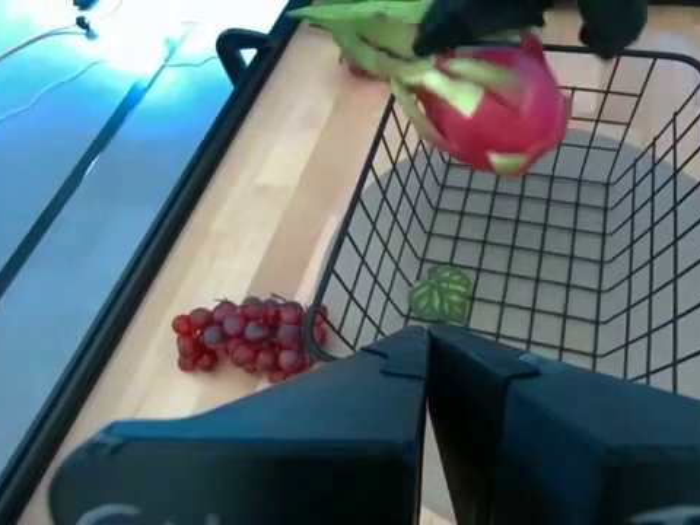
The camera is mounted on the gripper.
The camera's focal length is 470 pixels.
Input: What depth would a depth sensor at the camera report for the small green fruit @ (442, 292)?
A) 63 centimeters
B) 40 centimeters
Output: B
Input: From the camera's point of view, is the basket floor @ (554, 277) or the point at (139, 264) farther away?
A) the point at (139, 264)
B) the basket floor @ (554, 277)
Output: A
Input: So how far away from us is the point at (76, 375) in this picture?
A) 42 centimeters
B) 60 centimeters
Output: A
